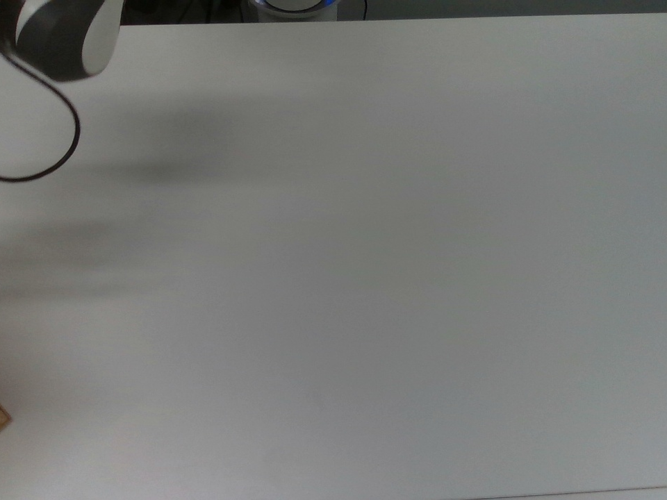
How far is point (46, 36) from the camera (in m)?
0.565
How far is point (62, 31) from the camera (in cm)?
56.5
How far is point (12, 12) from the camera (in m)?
0.562
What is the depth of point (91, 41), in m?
0.582
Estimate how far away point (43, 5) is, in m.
0.559
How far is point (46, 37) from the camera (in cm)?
56.5
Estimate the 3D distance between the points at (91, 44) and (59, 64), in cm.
3.6
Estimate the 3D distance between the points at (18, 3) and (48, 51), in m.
0.046
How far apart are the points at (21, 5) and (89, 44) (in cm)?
6.3
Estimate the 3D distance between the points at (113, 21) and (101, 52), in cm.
3.2
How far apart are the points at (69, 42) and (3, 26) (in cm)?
6.3
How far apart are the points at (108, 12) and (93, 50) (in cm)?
4.0
